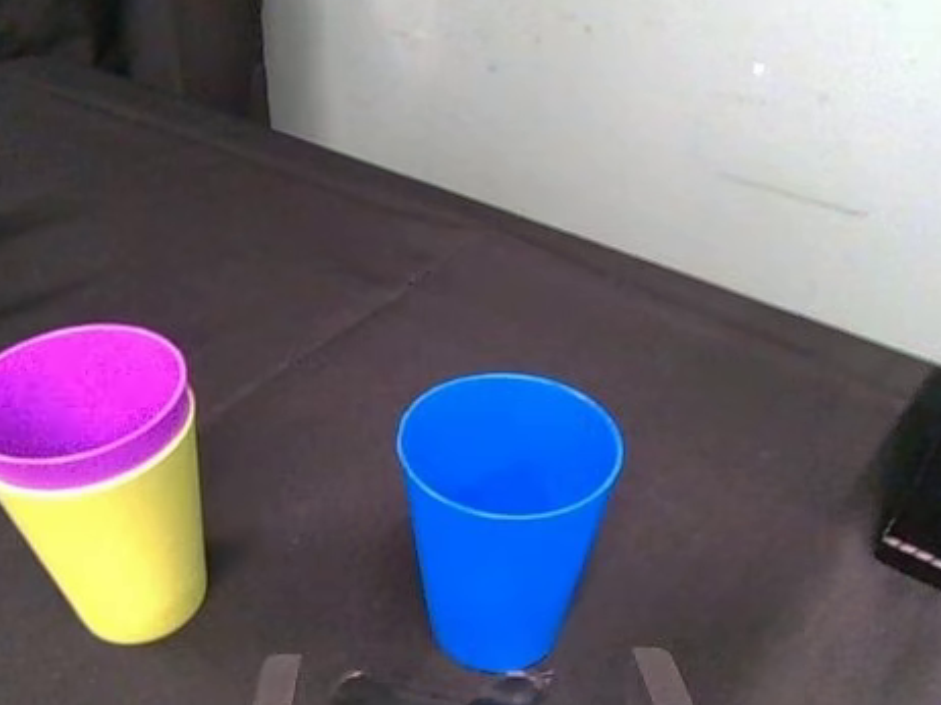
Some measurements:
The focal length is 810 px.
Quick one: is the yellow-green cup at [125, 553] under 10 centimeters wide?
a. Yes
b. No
a. Yes
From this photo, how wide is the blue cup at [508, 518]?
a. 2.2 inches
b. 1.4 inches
a. 2.2 inches
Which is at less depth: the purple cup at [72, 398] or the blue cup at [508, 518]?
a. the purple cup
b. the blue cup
b. the blue cup
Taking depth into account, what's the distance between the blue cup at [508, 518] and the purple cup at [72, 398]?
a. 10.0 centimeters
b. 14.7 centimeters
b. 14.7 centimeters
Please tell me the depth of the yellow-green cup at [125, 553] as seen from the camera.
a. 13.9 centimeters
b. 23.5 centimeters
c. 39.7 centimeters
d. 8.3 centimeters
b. 23.5 centimeters
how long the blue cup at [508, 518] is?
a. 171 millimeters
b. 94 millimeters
b. 94 millimeters
